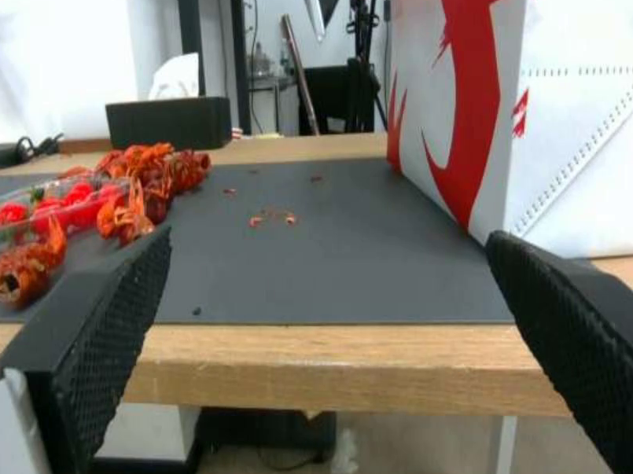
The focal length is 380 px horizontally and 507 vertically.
Q1. Estimate how far from the lens the point at (136,470) is.
A. 1791 mm
B. 1122 mm
A1. B

Q2. Estimate the distance that separates the point at (419,346) and the point at (421,249).
A. 311 mm
B. 106 mm
C. 217 mm
D. 152 mm
A2. B

Q3. I'm trying to figure out if the point at (48,450) or the point at (280,42) is closer to the camera. Which?
A. the point at (280,42)
B. the point at (48,450)
A3. B

Q4. Tell me the distance between the camera and the point at (421,249).
A. 970 mm
B. 167 mm
C. 539 mm
D. 300 mm
A4. D

Q5. Would you say the point at (419,346) sits under 300 mm away from the camera?
A. No
B. Yes
A5. B

Q6. So how far is the point at (48,450) from the point at (447,431)?
A. 2289 mm
B. 3987 mm
C. 1314 mm
D. 754 mm
A6. C

Q7. Work out how far the point at (447,431) is from the camera's viewpoint.
A. 1227 mm
B. 568 mm
A7. A

Q8. Between the point at (280,42) and the point at (446,427), how far is it?
A. 1112 mm
B. 4503 mm
C. 2238 mm
D. 9061 mm
A8. C

